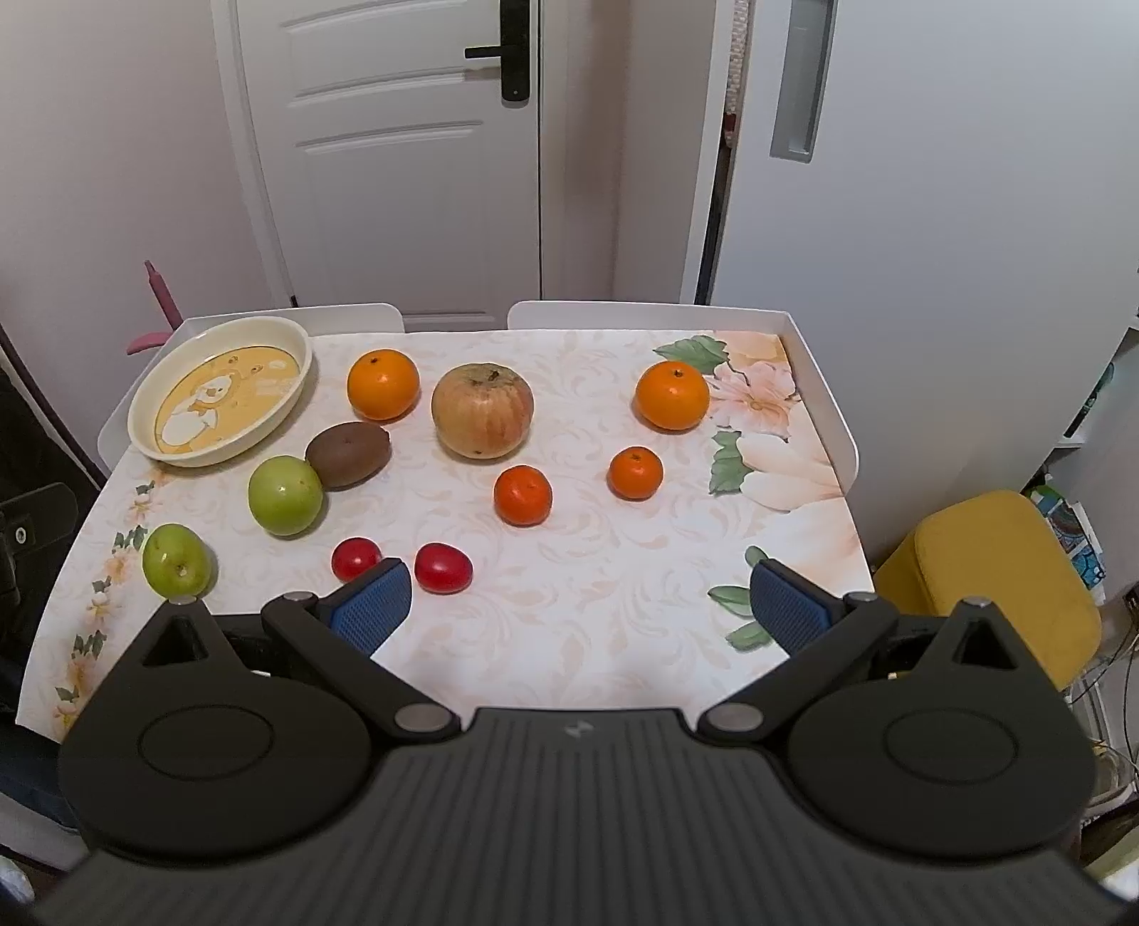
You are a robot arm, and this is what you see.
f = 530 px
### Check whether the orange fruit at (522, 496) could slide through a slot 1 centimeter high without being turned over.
no

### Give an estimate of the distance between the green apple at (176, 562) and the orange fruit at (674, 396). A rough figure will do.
38 centimeters

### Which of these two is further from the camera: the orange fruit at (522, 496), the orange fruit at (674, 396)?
the orange fruit at (674, 396)

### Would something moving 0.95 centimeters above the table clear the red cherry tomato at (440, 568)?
no

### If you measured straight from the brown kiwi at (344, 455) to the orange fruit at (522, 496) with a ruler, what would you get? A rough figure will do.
13 centimeters

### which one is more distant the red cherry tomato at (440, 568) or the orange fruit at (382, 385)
the orange fruit

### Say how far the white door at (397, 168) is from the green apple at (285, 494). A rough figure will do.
115 centimeters

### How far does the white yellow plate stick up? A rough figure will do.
3 centimeters

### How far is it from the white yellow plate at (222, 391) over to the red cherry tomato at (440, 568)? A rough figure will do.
32 centimeters

